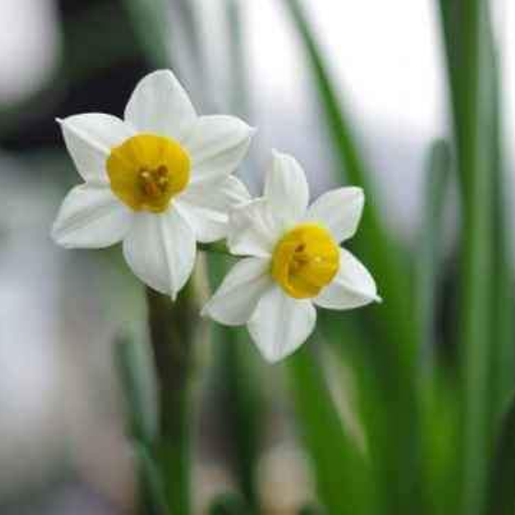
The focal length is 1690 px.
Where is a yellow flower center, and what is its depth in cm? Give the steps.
Pixel: (148, 171)
Opposite edges: (110, 180), (190, 161)
Size in pixels = sqrt((190 - 110)^2 + (180 - 161)^2) = 82 px
Real size: about 1.3 cm
Distance = focal length * real size / size in pixels = 1690 * 1.3 / 82 = 26.8 cm
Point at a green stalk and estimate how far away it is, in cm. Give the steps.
Pixel: (432, 245)
Opposite edges: (423, 360), (438, 141)
Size in pixels = sqrt((438 - 423)^2 + (360 - 141)^2) = 220 px
Real size: about 4.9 cm
Distance = focal length * real size / size in pixels = 1690 * 4.9 / 220 = 37.6 cm
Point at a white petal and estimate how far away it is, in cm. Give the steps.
Pixel: (161, 251)
Opposite edges: (153, 213), (173, 298)
Size in pixels = sqrt((173 - 153)^2 + (298 - 213)^2) = 87 px
Real size: about 1.4 cm
Distance = focal length * real size / size in pixels = 1690 * 1.4 / 87 = 27.2 cm
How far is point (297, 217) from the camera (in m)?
0.28
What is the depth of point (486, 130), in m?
0.38
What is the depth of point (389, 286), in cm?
40.8
